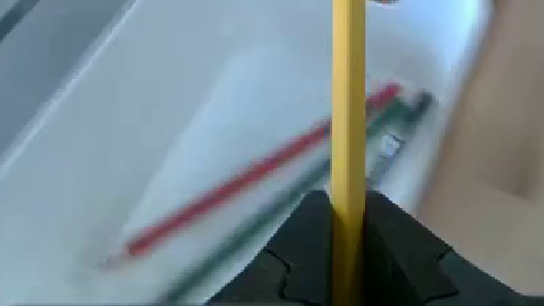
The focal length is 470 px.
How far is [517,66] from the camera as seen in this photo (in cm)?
24.6

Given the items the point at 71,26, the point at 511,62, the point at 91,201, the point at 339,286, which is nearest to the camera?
the point at 339,286

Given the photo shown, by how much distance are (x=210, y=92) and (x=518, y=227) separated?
0.18 m

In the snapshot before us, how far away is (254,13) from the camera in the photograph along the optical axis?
257mm

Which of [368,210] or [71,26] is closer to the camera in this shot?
[368,210]

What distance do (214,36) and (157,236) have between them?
11.2cm

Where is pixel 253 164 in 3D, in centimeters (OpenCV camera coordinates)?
(-0.9, 0.6, 24.8)

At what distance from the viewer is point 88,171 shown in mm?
215

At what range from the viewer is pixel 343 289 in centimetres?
8.6

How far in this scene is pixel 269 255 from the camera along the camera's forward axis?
0.242 ft

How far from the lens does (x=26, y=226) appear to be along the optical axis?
0.638ft

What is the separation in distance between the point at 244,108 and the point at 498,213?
0.471 feet

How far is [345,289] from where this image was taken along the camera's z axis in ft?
0.28

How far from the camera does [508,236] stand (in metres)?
0.21

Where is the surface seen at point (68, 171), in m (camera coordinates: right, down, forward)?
(-0.086, 0.008, 0.204)

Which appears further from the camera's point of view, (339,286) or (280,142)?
(280,142)

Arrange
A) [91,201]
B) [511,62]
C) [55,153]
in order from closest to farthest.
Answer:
[55,153] < [91,201] < [511,62]

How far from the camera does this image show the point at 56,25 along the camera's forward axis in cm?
158.1

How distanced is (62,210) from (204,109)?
3.71 inches

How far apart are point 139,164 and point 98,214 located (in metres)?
0.03

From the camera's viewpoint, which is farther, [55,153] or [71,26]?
[71,26]

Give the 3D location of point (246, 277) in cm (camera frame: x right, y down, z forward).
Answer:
(-0.4, 1.8, 6.7)

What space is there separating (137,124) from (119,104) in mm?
17
